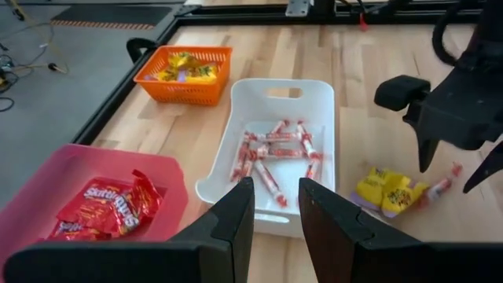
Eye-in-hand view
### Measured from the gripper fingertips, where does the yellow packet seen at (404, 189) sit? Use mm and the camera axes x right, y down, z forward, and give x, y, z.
(164, 34, 182)

